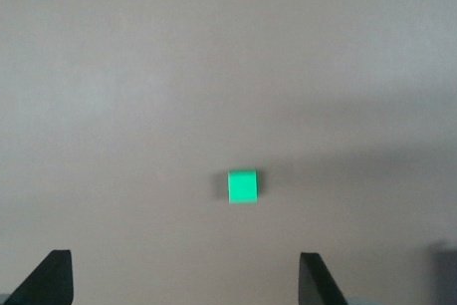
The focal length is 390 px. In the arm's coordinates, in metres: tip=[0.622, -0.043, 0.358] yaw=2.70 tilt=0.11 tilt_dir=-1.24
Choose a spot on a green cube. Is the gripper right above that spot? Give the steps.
Green cube: at (243, 183)
Where the gripper would land: (223, 176)
Offset right in the picture ≈ 0.026 m
Offset up in the picture ≈ -0.008 m
Picture right, in the arm's axes = (cos(yaw), sin(yaw)) = (cos(2.70), sin(2.70)) = (-0.904, 0.427)
Picture up, in the arm's axes = (-sin(yaw), cos(yaw)) = (-0.427, -0.904)
Move = offset right · picture right + offset up · picture up = 0.026 · (-0.904, 0.427) + (-0.008) · (-0.427, -0.904) = (-0.020, 0.018) m
Target = tip + move = (0.622, -0.043) + (-0.020, 0.018) = (0.602, -0.025) m
Distance to move = √((-0.020)² + 0.018²) = 0.027 m
Lined up (within 0.02 m)? 0.027 ≥ 0.02, so no
